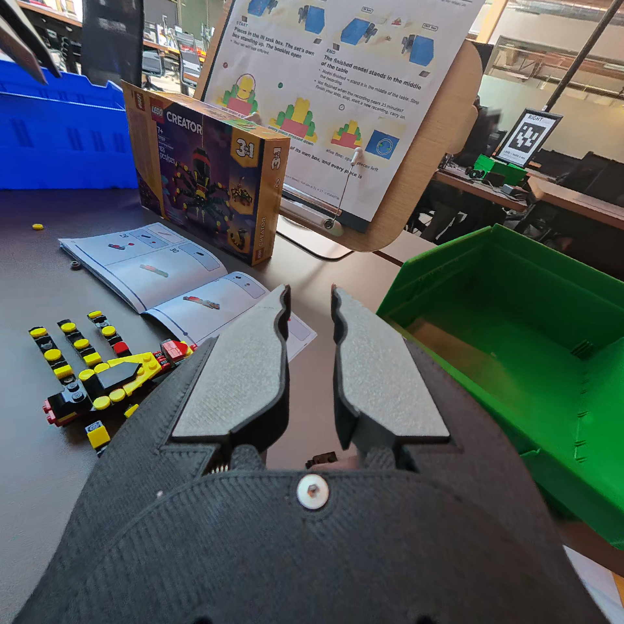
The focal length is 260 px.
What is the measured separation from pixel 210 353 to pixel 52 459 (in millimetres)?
143

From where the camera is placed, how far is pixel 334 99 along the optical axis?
0.308m

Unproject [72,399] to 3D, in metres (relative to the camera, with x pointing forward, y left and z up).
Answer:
(0.151, 0.138, -0.050)

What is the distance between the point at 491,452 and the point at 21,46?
19.78 inches

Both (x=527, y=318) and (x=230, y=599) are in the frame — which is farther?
(x=527, y=318)

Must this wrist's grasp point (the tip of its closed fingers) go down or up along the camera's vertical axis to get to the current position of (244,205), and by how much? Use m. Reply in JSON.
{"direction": "up", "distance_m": 0.103}

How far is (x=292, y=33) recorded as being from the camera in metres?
0.314

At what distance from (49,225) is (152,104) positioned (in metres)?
0.176

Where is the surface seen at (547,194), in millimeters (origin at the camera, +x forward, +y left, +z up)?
(1189, -1071, 534)

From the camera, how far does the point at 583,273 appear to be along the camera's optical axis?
0.332 meters

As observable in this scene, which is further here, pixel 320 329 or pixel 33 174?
pixel 33 174

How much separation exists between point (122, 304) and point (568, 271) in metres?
0.518

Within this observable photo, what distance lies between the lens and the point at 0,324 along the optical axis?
0.196 meters

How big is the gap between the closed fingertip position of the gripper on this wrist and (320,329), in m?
0.129

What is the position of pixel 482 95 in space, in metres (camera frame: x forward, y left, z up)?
(4.359, -2.838, 3.612)

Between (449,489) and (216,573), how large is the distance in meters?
0.045

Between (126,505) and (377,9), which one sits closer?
(126,505)

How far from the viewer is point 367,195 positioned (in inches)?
12.13

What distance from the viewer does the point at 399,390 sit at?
7.5 centimetres

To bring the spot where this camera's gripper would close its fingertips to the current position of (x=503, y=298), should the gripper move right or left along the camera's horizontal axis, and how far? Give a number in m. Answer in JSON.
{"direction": "right", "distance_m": 0.291}

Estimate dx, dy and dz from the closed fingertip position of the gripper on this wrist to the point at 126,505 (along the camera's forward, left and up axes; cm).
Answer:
(-10.2, 3.6, -5.2)

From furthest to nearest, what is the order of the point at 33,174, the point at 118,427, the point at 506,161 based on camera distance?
the point at 506,161, the point at 33,174, the point at 118,427

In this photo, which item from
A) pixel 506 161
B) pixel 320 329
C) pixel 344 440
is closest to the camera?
pixel 344 440

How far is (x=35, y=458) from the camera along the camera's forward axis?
5.69 inches

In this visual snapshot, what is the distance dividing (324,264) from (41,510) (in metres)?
0.335

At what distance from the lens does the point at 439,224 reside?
193.5cm

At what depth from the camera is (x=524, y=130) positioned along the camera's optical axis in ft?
5.847
